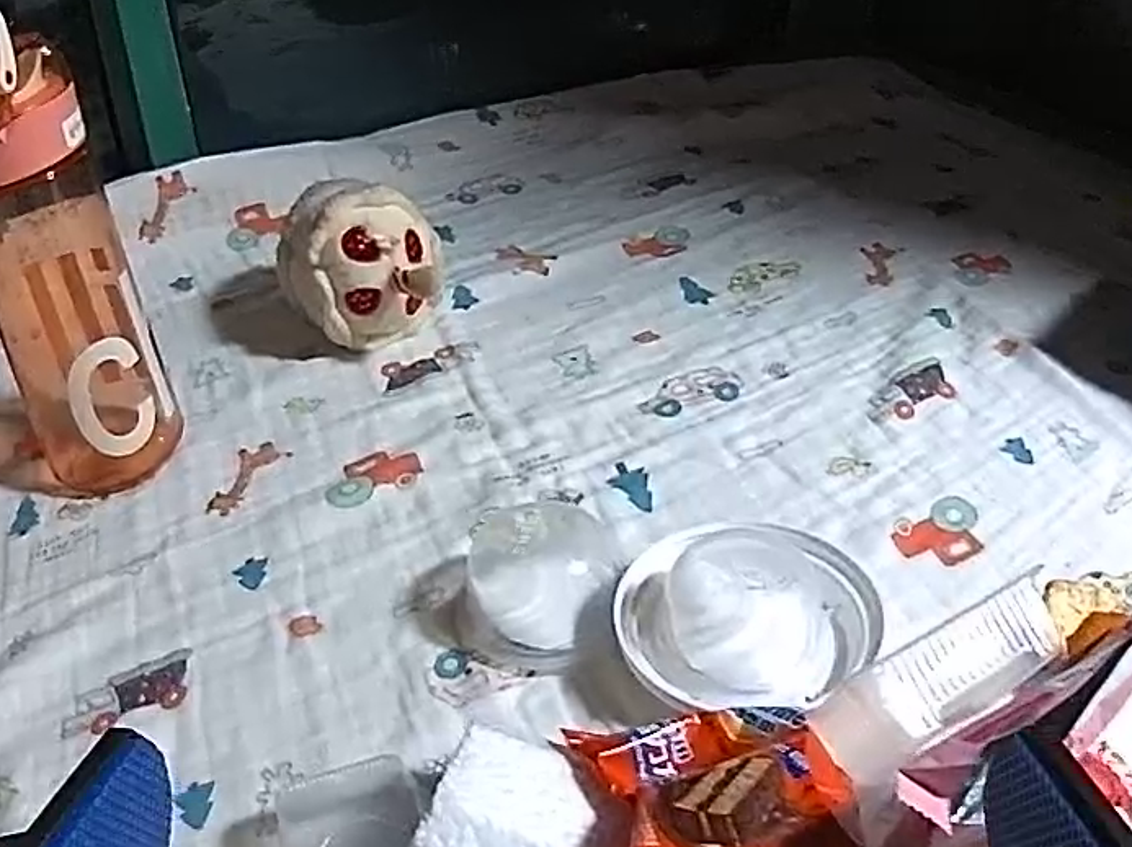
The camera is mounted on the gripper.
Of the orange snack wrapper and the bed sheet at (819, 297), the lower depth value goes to the orange snack wrapper.
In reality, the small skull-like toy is 93 mm wide.
